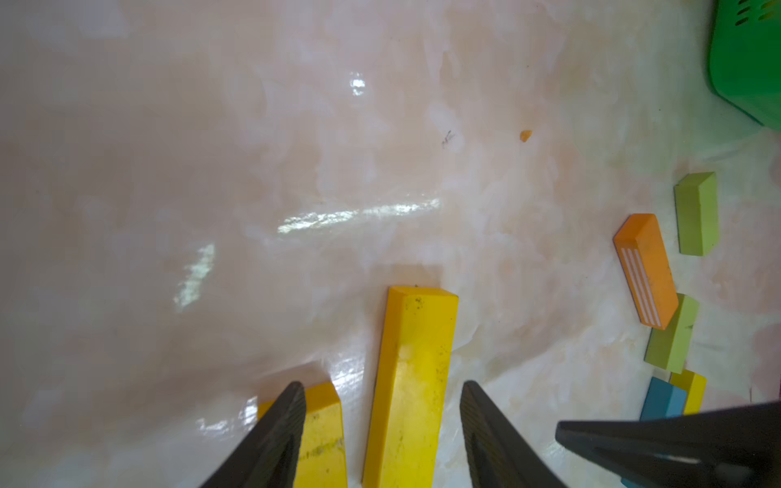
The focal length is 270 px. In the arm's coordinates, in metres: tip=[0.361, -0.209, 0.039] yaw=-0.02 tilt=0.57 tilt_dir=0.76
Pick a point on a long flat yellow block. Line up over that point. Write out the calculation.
Long flat yellow block: pixel (411, 379)
Going straight down, the gripper lands at: (359, 356)
Error right in the picture ≈ 0.018 m
Error up in the picture ≈ -0.007 m
Picture right, in the arm's axes = (cos(yaw), sin(yaw)) = (cos(-0.02), sin(-0.02)) = (1.000, -0.020)
Picture up, in the arm's axes = (-sin(yaw), cos(yaw)) = (0.020, 1.000)
Move = error right · picture right + error up · picture up = 0.018 · (1.000, -0.020) + (-0.007) · (0.020, 1.000) = (0.018, -0.007) m
Target = tip + move = (0.361, -0.209) + (0.018, -0.007) = (0.379, -0.216) m
Length of the move = √(0.018² + (-0.007)²) = 0.019 m
Already lined up (within 0.02 m)? 0.019 < 0.02, so yes
